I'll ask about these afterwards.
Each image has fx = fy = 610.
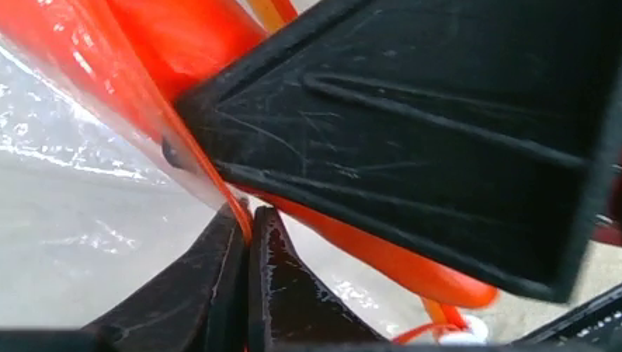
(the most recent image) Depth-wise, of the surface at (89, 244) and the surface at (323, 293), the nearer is the surface at (323, 293).
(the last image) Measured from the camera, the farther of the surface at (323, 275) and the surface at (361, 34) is the surface at (323, 275).
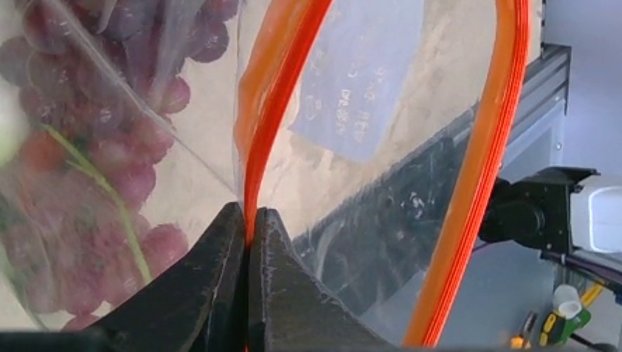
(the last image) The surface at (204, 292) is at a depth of 9.1 centimetres.
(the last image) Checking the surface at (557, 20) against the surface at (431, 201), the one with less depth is the surface at (431, 201).
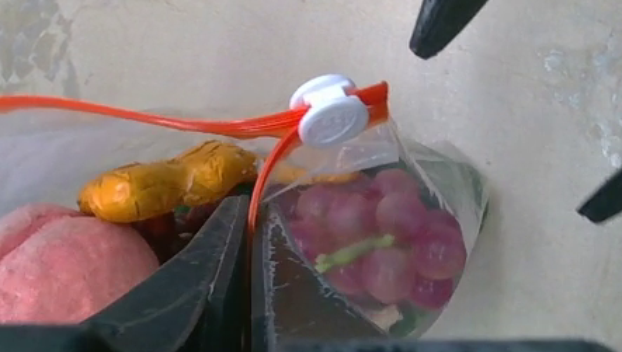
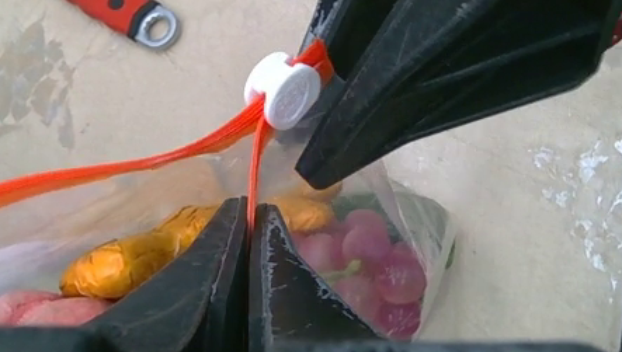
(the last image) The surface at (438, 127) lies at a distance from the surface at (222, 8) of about 30.5 centimetres.
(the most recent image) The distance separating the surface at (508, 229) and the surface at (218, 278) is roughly 28.6 centimetres.
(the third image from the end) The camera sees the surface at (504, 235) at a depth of 56.9 centimetres.
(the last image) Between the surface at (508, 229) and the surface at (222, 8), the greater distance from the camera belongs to the surface at (222, 8).
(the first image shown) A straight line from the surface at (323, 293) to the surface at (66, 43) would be 6.9 centimetres long.
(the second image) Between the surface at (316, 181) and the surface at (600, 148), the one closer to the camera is the surface at (316, 181).
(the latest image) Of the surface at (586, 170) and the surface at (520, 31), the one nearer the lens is the surface at (520, 31).
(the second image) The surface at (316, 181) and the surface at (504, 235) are 18.9 centimetres apart.
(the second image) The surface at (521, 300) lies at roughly 90.5 centimetres from the camera.
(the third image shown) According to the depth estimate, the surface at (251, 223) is 12.9 centimetres from the camera.
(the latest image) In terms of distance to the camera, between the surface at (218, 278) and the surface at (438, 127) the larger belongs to the surface at (438, 127).
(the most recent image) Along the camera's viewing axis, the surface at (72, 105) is 43.8 centimetres out.
